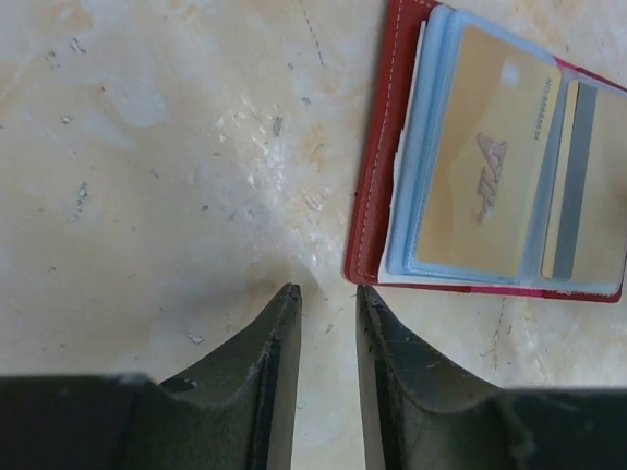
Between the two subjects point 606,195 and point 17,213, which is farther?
point 606,195

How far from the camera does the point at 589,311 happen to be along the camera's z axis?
0.760 feet

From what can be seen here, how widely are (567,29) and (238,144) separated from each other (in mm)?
160

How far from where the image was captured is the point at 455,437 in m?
0.045

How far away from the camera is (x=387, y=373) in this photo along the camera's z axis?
86mm

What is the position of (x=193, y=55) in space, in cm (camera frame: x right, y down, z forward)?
(-3.5, -5.2, 13.8)

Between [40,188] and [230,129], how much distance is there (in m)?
0.054

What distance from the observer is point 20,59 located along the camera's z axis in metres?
0.120

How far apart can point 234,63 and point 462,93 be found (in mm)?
81

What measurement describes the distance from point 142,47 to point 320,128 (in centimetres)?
5.8

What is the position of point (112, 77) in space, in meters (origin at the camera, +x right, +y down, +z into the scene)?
(-0.055, -0.043, 0.129)

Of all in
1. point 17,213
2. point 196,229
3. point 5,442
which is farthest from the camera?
point 196,229

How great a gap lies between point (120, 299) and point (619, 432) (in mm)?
130

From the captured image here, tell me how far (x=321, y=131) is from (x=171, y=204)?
54mm

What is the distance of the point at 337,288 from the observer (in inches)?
6.58

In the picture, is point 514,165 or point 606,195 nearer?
point 514,165

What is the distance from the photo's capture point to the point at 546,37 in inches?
7.81

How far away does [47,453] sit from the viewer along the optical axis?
31 millimetres

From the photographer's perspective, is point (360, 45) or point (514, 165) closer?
point (360, 45)

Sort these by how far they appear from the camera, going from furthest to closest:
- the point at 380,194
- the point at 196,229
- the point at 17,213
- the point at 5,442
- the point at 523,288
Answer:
1. the point at 523,288
2. the point at 380,194
3. the point at 196,229
4. the point at 17,213
5. the point at 5,442

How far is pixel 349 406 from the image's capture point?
17.5cm

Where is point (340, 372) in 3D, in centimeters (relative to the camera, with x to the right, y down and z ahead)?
(1.0, 5.0, 17.1)

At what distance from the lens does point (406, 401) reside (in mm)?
66
